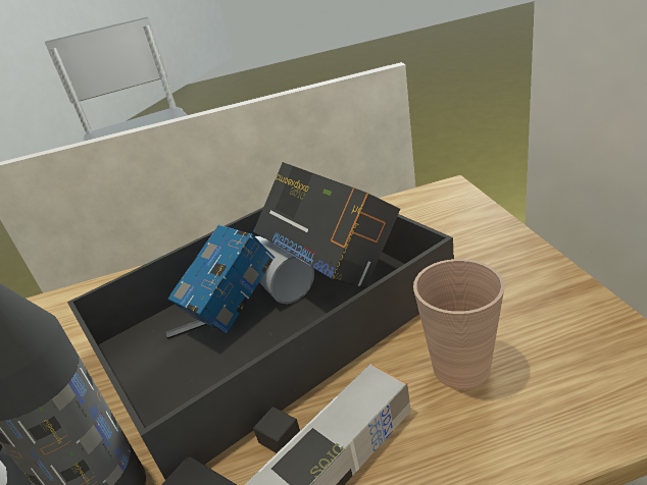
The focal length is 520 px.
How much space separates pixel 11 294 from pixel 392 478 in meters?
0.331

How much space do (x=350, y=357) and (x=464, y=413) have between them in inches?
5.19

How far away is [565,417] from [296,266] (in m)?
0.357

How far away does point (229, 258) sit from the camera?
1.967ft

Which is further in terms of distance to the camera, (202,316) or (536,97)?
(536,97)

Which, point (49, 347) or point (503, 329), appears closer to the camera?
point (49, 347)

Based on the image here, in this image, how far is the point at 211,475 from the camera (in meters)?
0.443

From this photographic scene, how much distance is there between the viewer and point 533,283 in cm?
61.8

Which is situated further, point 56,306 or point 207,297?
point 56,306

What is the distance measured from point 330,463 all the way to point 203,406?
123mm

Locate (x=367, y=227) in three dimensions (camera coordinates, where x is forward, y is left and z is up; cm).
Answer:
(56.0, -4.8, 1.6)

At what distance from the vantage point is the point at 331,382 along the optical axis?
0.542 metres

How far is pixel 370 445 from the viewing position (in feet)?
1.500

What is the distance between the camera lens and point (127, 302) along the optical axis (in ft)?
2.163

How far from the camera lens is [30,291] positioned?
2.126 metres

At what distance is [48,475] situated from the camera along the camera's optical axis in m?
0.400

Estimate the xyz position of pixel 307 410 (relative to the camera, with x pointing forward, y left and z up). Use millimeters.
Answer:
(518, 16, -167)

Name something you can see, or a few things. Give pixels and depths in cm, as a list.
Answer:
- box [327,224]: 57.8 cm
- cup [464,331]: 45.3 cm
- block [276,429]: 47.5 cm
